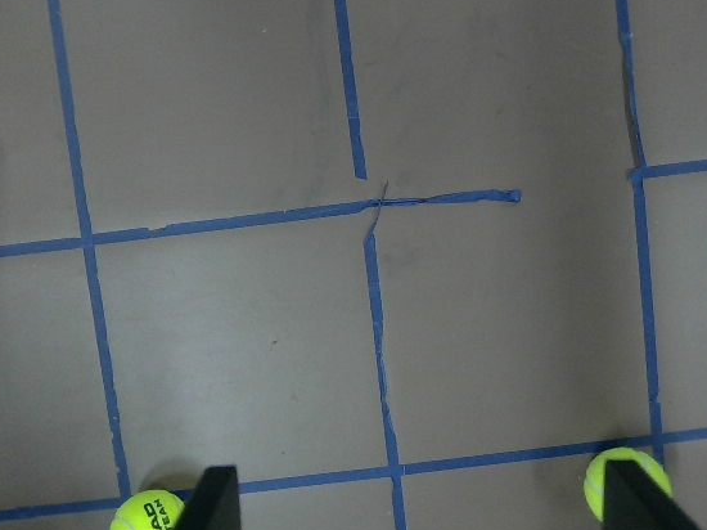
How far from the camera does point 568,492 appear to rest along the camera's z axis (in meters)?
0.54

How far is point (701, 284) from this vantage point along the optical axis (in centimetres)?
51.7

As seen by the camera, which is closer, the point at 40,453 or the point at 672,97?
the point at 672,97

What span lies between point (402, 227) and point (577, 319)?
17.5 centimetres

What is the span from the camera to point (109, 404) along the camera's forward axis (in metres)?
0.54

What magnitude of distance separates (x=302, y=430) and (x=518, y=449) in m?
0.20

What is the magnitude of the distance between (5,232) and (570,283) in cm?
49.7

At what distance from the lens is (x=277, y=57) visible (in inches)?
20.10

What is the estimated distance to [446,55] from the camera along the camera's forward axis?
0.51 m

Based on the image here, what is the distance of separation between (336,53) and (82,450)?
0.42 m

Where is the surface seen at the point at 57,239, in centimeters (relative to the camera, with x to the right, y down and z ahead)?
(-25.9, -2.2, 53.0)

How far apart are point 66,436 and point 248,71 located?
0.36 meters

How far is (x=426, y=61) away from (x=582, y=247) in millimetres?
211

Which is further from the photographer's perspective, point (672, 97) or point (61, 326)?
point (61, 326)

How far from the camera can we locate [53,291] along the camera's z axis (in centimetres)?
53.4

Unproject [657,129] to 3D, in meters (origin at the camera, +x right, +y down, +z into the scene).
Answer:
(0.262, -0.117, 0.506)

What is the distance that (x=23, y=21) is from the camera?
0.51m

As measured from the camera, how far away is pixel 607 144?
20.02 inches

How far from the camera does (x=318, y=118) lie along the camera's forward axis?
0.51 metres

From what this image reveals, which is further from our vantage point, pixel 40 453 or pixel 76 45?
pixel 40 453

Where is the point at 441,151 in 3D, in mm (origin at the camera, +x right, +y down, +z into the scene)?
(76, -98, 513)
